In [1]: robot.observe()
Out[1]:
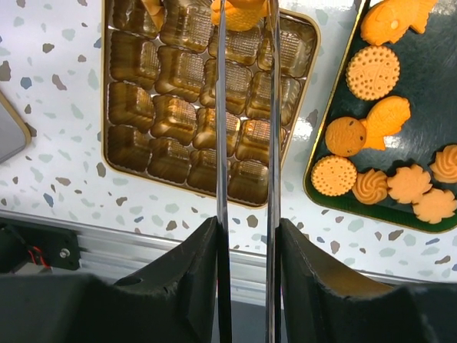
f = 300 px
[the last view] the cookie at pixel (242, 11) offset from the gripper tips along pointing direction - 14.5 centimeters
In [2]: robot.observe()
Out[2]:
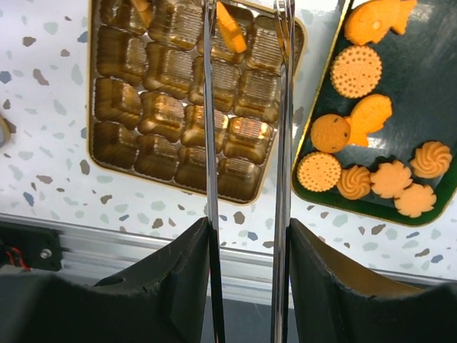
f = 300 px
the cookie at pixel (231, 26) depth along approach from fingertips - 16.5 centimeters
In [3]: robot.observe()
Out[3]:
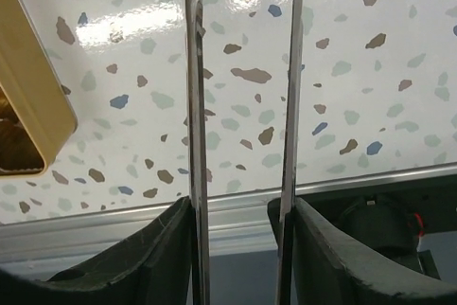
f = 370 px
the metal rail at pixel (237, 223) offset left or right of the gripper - left: 0.7 centimeters
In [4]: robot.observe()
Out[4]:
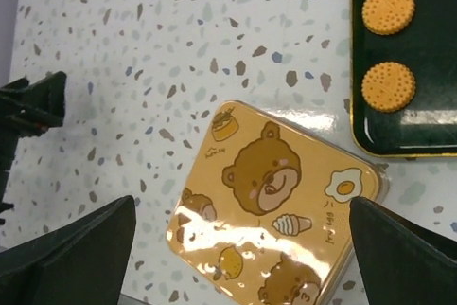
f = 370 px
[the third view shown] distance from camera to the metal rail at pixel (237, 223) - 40.2 centimeters
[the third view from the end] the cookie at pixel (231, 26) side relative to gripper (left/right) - left
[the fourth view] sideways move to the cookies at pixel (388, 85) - right: 13.8 centimeters
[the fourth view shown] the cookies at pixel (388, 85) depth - 35.4 centimeters
